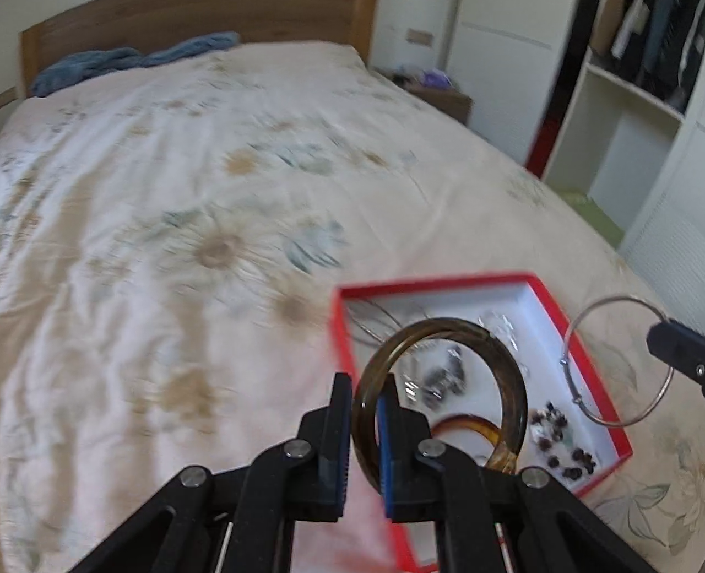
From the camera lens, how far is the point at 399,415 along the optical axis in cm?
9.3

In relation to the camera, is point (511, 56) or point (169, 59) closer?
point (169, 59)

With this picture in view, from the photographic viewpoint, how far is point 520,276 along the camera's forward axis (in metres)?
0.302

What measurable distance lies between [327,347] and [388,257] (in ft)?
0.394

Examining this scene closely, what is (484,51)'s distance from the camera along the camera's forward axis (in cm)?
134.8

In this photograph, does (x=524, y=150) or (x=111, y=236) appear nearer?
(x=111, y=236)

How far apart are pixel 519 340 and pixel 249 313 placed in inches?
9.74

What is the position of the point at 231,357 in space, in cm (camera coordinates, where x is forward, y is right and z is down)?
(24.9, -9.5, 5.5)

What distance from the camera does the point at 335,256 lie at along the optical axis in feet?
1.075

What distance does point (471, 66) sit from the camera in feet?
4.867

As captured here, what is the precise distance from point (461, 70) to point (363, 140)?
4.956ft

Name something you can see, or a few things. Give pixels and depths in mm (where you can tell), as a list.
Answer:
- silver bangle (579, 325)
- red jewelry box (583, 369): 243 mm
- dark amber bangle (510, 386)

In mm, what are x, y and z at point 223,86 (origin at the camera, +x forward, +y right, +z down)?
(809, -380, -582)

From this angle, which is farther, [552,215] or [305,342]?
[552,215]

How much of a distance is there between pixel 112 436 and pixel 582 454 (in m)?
0.376

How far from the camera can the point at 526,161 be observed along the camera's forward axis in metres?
1.355

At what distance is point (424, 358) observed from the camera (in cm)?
26.4

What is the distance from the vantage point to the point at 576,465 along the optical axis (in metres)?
0.204
